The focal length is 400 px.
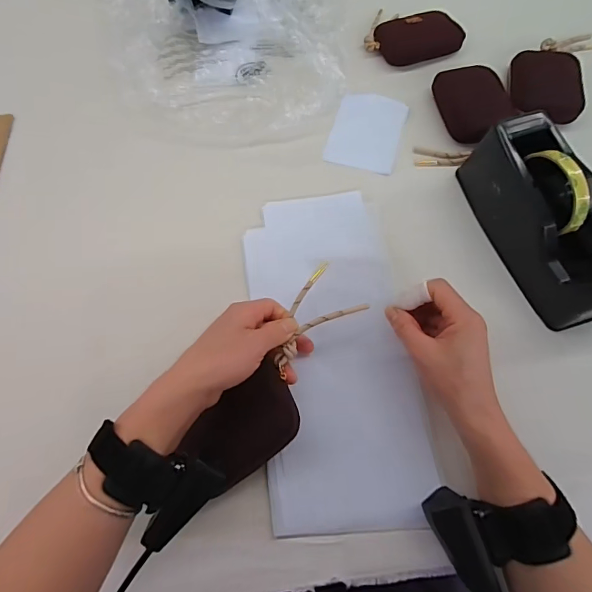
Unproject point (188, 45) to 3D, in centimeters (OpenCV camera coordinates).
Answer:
(-15.6, -36.5, 52.8)

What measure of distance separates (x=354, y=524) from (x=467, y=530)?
90 mm

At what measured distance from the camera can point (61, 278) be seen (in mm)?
467

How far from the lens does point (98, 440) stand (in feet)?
0.945

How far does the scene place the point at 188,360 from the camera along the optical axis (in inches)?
12.48

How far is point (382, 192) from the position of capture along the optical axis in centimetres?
46.5

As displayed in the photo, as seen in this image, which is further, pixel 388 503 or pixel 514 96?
pixel 514 96

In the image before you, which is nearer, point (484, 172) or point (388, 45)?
point (484, 172)

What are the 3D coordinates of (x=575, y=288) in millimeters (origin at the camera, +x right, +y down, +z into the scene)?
(251, -11, 381)

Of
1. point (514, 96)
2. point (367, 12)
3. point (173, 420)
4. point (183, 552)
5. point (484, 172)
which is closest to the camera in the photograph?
point (173, 420)

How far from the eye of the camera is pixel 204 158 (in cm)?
50.5

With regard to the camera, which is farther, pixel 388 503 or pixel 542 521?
pixel 388 503

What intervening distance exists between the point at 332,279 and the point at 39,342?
32.9cm

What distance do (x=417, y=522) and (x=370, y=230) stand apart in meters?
0.268

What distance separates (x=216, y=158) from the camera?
506 millimetres

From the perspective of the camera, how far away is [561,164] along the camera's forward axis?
14.15 inches

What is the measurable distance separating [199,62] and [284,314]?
39.3cm

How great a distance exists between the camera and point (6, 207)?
0.467 m

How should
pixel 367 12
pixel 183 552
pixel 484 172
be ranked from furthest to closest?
pixel 367 12
pixel 484 172
pixel 183 552

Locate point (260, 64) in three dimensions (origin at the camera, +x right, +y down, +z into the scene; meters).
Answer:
(-0.050, -0.326, 0.518)

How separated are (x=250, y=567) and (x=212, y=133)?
463 mm

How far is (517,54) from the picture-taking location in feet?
1.656

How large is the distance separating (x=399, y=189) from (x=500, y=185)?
0.106 meters
